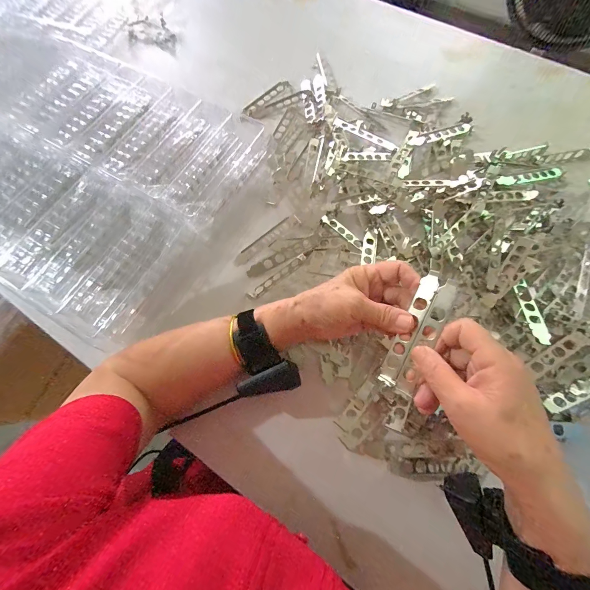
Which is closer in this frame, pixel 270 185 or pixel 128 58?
pixel 270 185

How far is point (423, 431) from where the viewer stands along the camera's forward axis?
13.72 inches

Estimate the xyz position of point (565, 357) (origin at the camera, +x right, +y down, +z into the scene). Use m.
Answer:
(0.332, 0.077, 0.350)

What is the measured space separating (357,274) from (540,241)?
0.298m

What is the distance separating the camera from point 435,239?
41.4cm

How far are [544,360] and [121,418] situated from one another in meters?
0.487

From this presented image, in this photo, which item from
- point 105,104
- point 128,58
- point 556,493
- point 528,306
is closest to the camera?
point 556,493

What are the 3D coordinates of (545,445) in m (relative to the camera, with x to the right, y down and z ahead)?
(0.176, 0.106, 0.200)

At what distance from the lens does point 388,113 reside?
523 millimetres

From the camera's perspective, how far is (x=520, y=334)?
0.371 m

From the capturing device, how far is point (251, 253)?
1.448ft

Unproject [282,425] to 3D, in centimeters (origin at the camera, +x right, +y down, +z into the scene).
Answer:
(-1.6, 16.5, 36.2)

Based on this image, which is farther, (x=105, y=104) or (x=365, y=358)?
(x=105, y=104)

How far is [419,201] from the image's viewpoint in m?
0.457

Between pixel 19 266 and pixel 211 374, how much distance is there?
0.277 metres

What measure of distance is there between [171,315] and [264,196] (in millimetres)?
235

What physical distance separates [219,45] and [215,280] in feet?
1.898

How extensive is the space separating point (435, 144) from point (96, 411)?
60.2 cm

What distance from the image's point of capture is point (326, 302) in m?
0.299

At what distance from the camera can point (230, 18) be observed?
0.642 meters

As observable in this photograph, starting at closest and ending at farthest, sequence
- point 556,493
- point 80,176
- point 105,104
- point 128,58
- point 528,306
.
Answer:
point 556,493
point 528,306
point 80,176
point 105,104
point 128,58

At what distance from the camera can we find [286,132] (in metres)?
0.518
